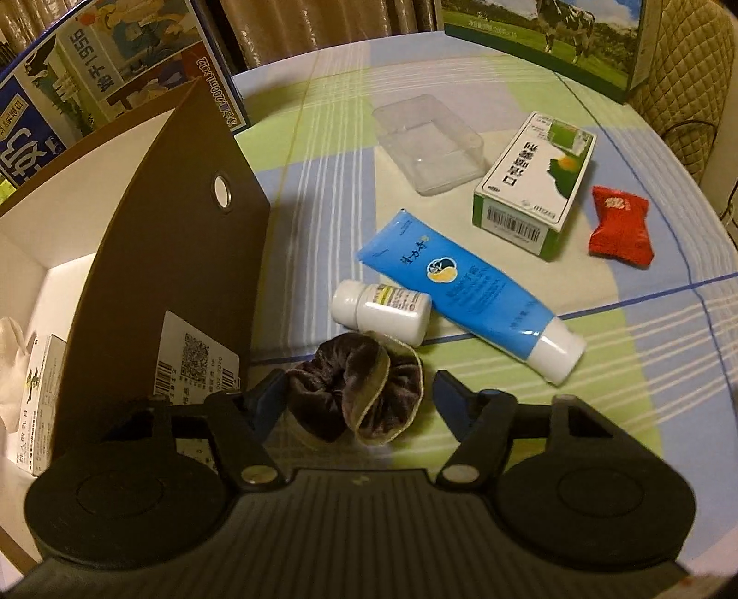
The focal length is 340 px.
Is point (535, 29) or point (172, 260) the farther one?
point (535, 29)

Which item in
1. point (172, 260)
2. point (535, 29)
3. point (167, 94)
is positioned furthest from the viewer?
point (535, 29)

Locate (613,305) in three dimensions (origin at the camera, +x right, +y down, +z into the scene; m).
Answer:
(0.149, 0.008, 0.164)

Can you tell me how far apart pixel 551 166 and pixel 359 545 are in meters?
0.221

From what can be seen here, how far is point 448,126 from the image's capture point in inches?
9.50

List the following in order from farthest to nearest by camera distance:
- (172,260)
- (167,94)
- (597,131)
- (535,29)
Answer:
(535,29), (597,131), (167,94), (172,260)

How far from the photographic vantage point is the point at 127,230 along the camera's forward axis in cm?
10.2

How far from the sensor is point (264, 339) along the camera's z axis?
0.648ft

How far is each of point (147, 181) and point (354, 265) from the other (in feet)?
0.428

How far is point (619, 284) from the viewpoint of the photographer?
168 millimetres

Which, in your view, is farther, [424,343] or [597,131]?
[597,131]

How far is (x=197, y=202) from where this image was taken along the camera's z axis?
150mm

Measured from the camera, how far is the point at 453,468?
0.062 meters

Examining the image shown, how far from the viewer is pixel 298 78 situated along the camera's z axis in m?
0.372

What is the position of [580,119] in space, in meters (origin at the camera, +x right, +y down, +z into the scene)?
(0.208, -0.165, 0.247)

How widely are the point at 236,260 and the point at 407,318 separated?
0.103 m

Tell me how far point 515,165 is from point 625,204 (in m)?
0.080

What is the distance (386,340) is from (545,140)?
0.179 metres

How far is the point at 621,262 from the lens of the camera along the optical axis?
17.4cm

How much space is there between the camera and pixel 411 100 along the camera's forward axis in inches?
9.77

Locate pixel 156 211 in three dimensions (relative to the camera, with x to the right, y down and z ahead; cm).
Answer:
(-8.3, -3.3, 11.9)

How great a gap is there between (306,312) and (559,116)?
0.937ft

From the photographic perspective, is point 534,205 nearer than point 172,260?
No
